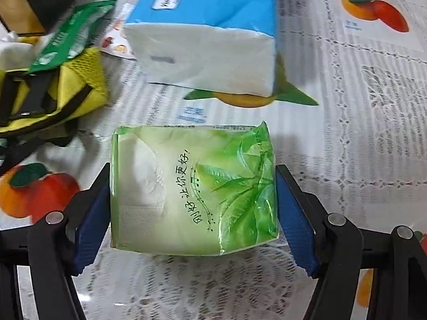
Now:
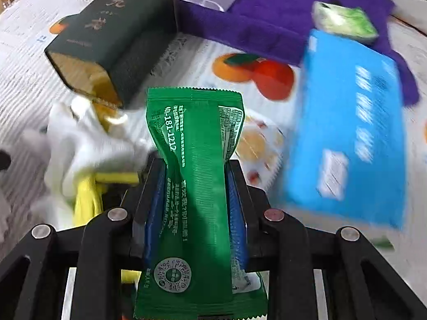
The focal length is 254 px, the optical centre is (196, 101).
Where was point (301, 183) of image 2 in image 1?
[139, 11]
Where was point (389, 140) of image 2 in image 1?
out of view
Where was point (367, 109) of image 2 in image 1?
out of view
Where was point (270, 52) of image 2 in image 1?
out of view
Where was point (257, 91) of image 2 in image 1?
out of view
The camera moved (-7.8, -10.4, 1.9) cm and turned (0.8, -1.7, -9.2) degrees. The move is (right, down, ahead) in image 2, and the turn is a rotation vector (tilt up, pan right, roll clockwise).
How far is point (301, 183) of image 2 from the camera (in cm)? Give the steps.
Match in image 1: (139, 11)
Lens distortion: too large to triangulate
Depth ≈ 12.5 cm
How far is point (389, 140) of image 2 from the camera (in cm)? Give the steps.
Match in image 1: out of view, so can't triangulate
Depth ≈ 13.0 cm
